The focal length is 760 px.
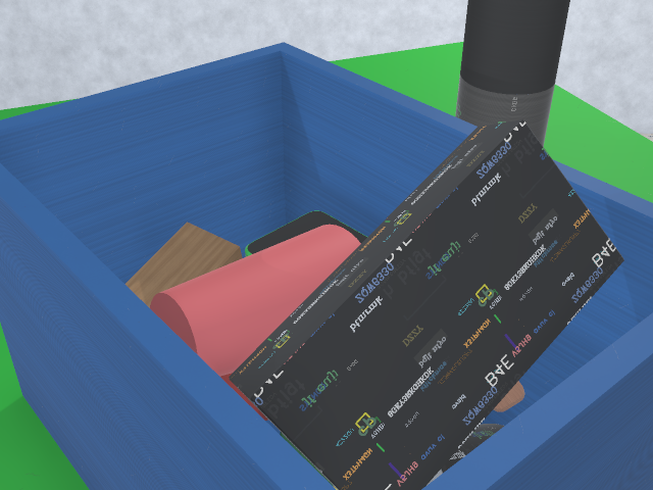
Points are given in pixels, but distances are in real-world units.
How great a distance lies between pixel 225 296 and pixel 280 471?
0.149 meters

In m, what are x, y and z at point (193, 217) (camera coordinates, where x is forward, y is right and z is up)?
(0.601, -0.105, 0.021)

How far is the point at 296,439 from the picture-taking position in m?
0.313

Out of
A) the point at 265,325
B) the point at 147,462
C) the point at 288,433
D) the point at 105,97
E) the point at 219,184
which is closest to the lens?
the point at 288,433

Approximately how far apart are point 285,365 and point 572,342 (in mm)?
226

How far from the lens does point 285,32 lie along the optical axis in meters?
2.787

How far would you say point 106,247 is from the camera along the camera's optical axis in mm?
559

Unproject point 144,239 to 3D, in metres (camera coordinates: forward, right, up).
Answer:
(0.578, -0.138, 0.004)

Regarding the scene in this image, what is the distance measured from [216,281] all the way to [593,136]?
703 mm

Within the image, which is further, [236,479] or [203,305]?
[203,305]

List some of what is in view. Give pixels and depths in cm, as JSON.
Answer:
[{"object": "box", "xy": [433, 315], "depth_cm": 33.2}]

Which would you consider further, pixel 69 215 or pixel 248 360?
pixel 69 215

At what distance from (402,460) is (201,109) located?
1.067 ft

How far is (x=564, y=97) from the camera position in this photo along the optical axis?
3.478ft

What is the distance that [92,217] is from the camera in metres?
0.540

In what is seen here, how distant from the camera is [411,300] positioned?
0.328 m

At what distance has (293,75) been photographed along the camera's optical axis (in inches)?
22.96

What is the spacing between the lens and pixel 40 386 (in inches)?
20.27
